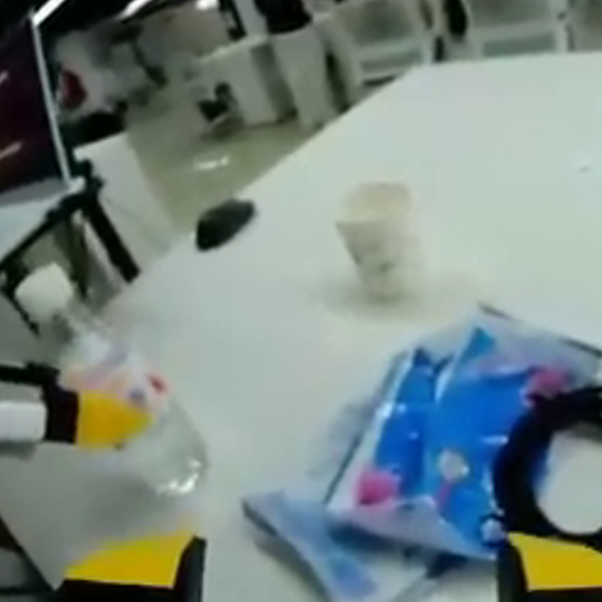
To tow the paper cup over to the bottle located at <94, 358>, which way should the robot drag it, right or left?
left

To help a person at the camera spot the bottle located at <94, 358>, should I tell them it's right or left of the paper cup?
left

